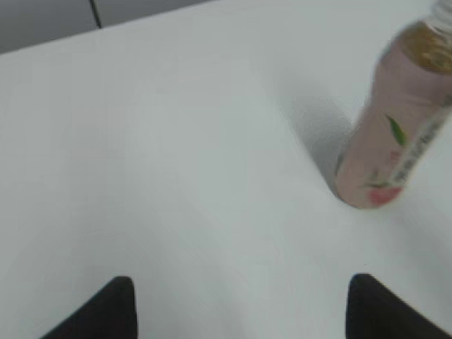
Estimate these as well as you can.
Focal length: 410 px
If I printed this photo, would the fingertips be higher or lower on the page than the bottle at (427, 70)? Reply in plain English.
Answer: In the photo, the fingertips appear lower than the bottle at (427, 70).
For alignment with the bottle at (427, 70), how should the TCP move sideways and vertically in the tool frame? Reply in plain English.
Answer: 11.5 centimetres right and 5.1 centimetres up to line up with the bottle at (427, 70).
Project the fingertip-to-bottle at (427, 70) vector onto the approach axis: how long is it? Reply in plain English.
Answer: Around 15.9 centimetres to go.
